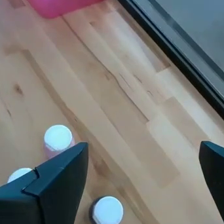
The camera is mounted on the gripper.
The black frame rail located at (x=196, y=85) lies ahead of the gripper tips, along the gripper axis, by thirty-one centimetres.
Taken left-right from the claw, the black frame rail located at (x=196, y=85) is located twelve centimetres right.
